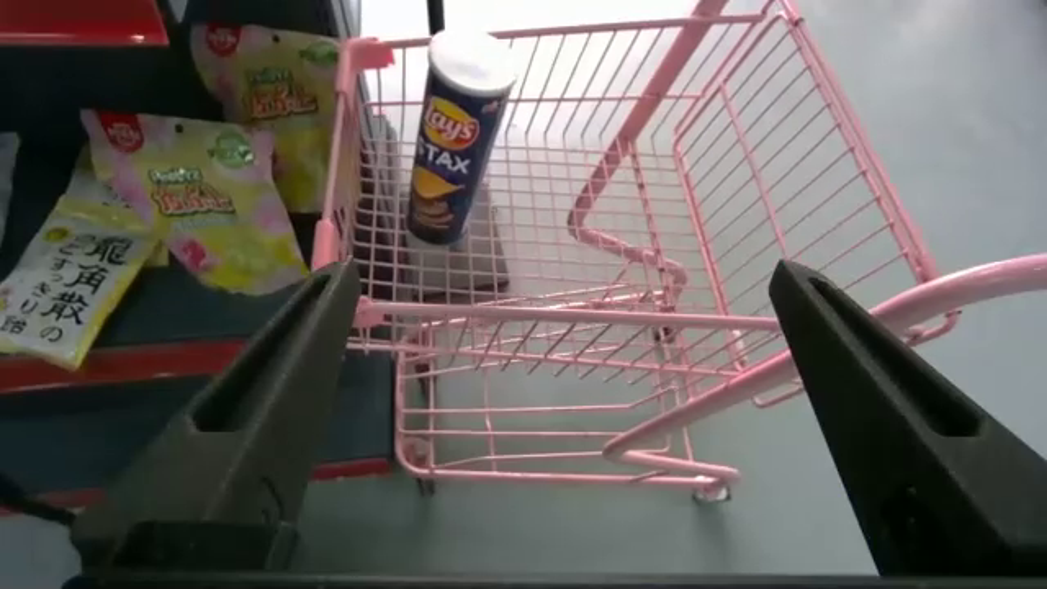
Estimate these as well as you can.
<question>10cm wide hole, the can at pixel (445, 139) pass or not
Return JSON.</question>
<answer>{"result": true}</answer>
